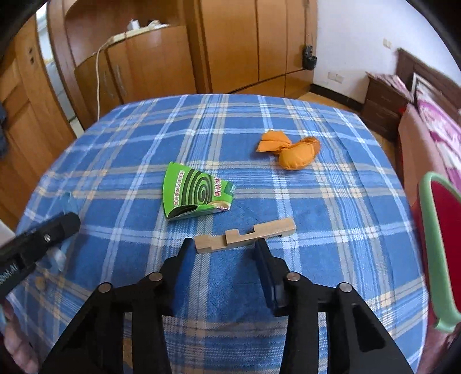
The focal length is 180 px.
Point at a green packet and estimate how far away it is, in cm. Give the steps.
Location: (192, 192)
Edge pixels: (163, 188), (230, 206)
Span in pixels = √((230 − 163)² + (206 − 188)²) = 69 px
Physical span ≈ 6.2 cm
Depth = focal length × physical span ÷ span in pixels = 180 × 6.2 ÷ 69 = 16.2 cm
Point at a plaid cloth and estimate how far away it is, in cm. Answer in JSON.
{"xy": [346, 203], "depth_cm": 14.4}
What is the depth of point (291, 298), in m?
0.07
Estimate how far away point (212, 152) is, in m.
0.20
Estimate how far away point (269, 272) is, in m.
0.08
